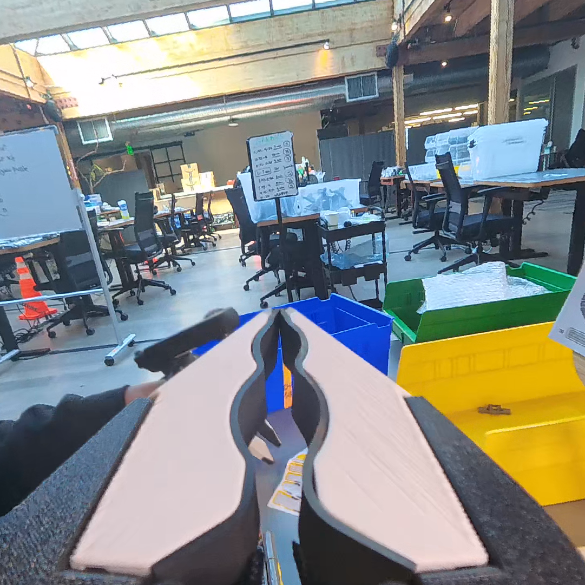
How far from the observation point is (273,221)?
3.041m

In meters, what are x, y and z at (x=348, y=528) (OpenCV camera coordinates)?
(0.009, 0.038, 0.063)

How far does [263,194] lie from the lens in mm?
2481

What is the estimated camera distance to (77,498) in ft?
0.222

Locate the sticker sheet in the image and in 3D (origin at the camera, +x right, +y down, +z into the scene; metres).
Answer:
(288,482), at (-0.004, 0.220, 0.466)

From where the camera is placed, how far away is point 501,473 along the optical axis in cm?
7.4

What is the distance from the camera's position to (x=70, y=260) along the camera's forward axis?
144.04 inches

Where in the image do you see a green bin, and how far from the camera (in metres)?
[468,308], 0.678 metres

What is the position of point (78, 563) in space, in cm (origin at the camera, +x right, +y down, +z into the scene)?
(-3.1, 4.0, 5.8)

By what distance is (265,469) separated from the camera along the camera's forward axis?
0.498 m

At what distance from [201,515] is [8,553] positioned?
2.8cm

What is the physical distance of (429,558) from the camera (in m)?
0.059

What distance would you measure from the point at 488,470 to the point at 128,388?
477mm

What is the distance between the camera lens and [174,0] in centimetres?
504.9
